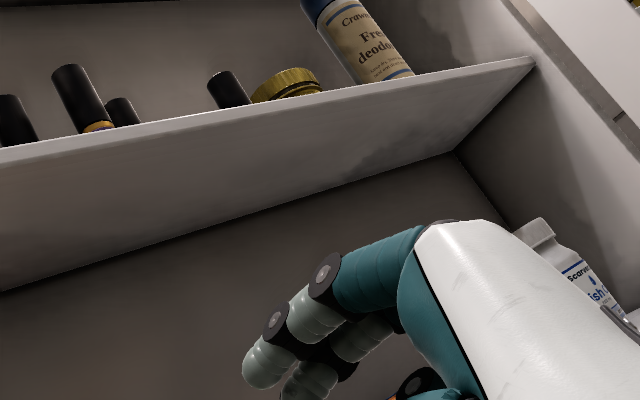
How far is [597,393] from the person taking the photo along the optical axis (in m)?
0.079

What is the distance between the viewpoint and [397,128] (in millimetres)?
464

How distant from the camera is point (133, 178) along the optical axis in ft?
1.027

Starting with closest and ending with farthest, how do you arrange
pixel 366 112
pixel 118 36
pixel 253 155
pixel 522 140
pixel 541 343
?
pixel 541 343 → pixel 253 155 → pixel 366 112 → pixel 118 36 → pixel 522 140

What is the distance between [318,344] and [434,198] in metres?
0.378

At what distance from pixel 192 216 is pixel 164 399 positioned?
11.4 centimetres

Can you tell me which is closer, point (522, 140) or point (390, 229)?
point (390, 229)

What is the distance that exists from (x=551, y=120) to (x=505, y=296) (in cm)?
45.3

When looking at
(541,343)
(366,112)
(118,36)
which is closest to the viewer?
(541,343)

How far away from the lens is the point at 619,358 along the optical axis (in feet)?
0.285

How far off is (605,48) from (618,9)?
30 millimetres

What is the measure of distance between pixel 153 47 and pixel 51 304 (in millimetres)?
241

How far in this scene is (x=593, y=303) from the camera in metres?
0.108

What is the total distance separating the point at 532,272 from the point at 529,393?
0.033m

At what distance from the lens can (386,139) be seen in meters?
0.471

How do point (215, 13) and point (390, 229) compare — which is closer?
point (390, 229)

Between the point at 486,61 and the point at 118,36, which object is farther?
the point at 486,61

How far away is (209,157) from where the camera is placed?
1.111ft

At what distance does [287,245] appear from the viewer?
448mm

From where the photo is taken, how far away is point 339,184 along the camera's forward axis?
50.2cm

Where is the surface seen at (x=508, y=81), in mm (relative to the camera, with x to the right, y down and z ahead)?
(160, -101, 513)

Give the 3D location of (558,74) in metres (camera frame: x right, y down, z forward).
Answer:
(0.199, -0.105, 0.504)

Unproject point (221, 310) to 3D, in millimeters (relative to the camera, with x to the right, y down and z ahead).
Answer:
(-64, 72, 395)
